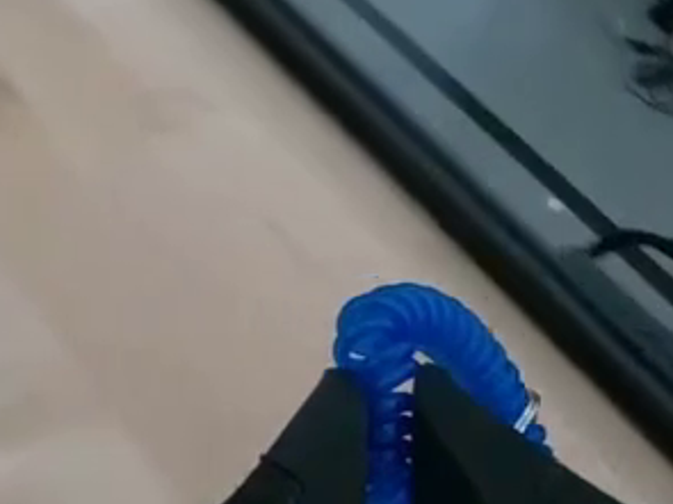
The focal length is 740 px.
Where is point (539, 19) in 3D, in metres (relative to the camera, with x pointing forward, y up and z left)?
(2.055, 0.636, -0.553)

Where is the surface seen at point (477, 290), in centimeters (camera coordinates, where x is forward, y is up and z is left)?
(31.1, -1.6, -5.9)

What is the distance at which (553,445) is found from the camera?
10.87 inches

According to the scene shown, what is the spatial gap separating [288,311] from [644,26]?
223.6 cm

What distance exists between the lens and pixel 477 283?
0.31 m

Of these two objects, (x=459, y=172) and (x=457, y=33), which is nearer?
(x=459, y=172)

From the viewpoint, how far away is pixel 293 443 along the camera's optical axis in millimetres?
78

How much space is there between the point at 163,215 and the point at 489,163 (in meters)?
1.42

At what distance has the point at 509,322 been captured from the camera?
0.30 m

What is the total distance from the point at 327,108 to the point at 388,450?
26.5cm

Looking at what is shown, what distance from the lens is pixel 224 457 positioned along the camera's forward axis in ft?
0.78

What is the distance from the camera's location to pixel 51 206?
273 mm

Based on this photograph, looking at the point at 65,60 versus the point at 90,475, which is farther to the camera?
the point at 65,60

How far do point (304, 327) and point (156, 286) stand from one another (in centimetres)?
5.7

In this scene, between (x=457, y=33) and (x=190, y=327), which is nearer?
(x=190, y=327)

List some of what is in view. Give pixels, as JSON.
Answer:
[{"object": "blue spring keychain", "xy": [427, 350]}]

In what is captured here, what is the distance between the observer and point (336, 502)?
6.6 centimetres

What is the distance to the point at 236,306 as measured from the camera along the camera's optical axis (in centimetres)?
27.2
